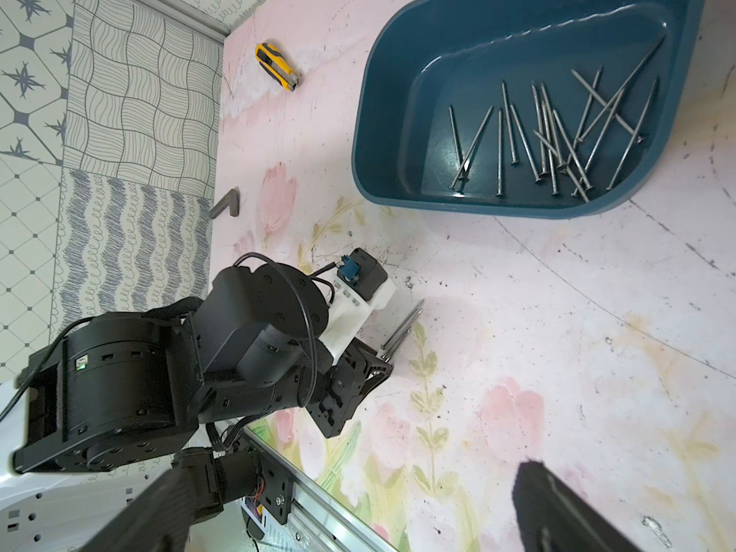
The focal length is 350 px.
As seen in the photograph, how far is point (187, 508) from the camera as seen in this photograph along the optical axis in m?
0.090

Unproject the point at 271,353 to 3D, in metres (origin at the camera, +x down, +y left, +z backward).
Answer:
(0.045, 0.060, -0.214)

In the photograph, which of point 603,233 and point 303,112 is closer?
point 603,233

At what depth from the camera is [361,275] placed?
1.007 feet

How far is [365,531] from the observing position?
0.409 metres

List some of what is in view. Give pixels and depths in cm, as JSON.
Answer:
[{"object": "box", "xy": [374, 139], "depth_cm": 36.7}]

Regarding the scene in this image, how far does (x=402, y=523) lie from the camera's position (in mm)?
375

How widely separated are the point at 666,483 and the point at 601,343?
3.46 inches

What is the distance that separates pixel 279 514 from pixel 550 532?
0.537m

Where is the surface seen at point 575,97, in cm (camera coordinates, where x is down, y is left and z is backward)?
(-12.7, -15.7, -28.2)

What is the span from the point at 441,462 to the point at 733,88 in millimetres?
335

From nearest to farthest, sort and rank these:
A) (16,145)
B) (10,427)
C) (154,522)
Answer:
1. (154,522)
2. (10,427)
3. (16,145)

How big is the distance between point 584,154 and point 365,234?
0.762 ft

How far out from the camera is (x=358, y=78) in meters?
0.454

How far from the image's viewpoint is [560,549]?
0.076 metres

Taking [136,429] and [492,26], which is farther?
[492,26]

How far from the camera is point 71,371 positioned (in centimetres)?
20.1

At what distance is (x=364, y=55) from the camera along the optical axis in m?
0.448
